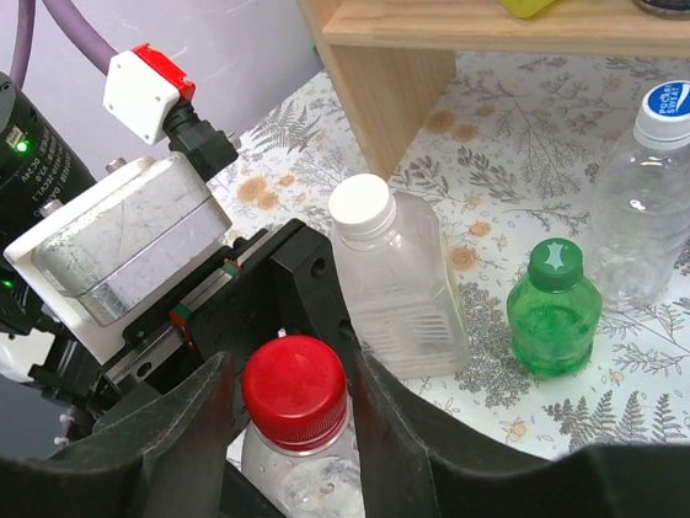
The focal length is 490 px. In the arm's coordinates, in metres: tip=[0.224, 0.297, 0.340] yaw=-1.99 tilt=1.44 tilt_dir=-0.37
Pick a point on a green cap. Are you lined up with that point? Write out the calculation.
Green cap: at (557, 259)
Where the gripper would land if it went straight down: (453, 512)
Error right in the image ≈ 0.107 m
Error up in the image ≈ 0.117 m
Image right, in the arm's axes = (cos(yaw), sin(yaw)) = (cos(-1.99), sin(-1.99)) = (-0.407, -0.913)
Image up, in the arm's axes = (-sin(yaw), cos(yaw)) = (0.913, -0.407)
Move = error right * image right + error up * image up = 0.107 * (-0.407, -0.913) + 0.117 * (0.913, -0.407) = (0.063, -0.145) m
Goal = tip + move = (0.224, 0.297) + (0.063, -0.145) = (0.287, 0.152) m
Length of the move = sqrt(0.063^2 + (-0.145)^2) = 0.158 m
Lined up (within 0.02 m)? 0.158 >= 0.02, so no
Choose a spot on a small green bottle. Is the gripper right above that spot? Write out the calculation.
Small green bottle: at (555, 306)
Where the gripper would land if it went straight down: (453, 512)
Error right in the image ≈ 0.103 m
Error up in the image ≈ 0.104 m
Image right, in the arm's axes = (cos(yaw), sin(yaw)) = (cos(-1.99), sin(-1.99)) = (-0.407, -0.913)
Image up, in the arm's axes = (-sin(yaw), cos(yaw)) = (0.913, -0.407)
Move = error right * image right + error up * image up = 0.103 * (-0.407, -0.913) + 0.104 * (0.913, -0.407) = (0.053, -0.136) m
Goal = tip + move = (0.224, 0.297) + (0.053, -0.136) = (0.277, 0.161) m
Length of the move = sqrt(0.053^2 + (-0.136)^2) = 0.146 m
Lined up (within 0.02 m)? 0.146 >= 0.02, so no
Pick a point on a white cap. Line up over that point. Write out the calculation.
White cap: at (663, 116)
Where the gripper would land if it went straight down: (453, 512)
Error right in the image ≈ 0.171 m
Error up in the image ≈ 0.160 m
Image right, in the arm's axes = (cos(yaw), sin(yaw)) = (cos(-1.99), sin(-1.99)) = (-0.407, -0.913)
Image up, in the arm's axes = (-sin(yaw), cos(yaw)) = (0.913, -0.407)
Move = error right * image right + error up * image up = 0.171 * (-0.407, -0.913) + 0.160 * (0.913, -0.407) = (0.076, -0.221) m
Goal = tip + move = (0.224, 0.297) + (0.076, -0.221) = (0.300, 0.076) m
Length of the move = sqrt(0.076^2 + (-0.221)^2) = 0.234 m
Lined up before the move (within 0.02 m)? 0.234 >= 0.02, so no
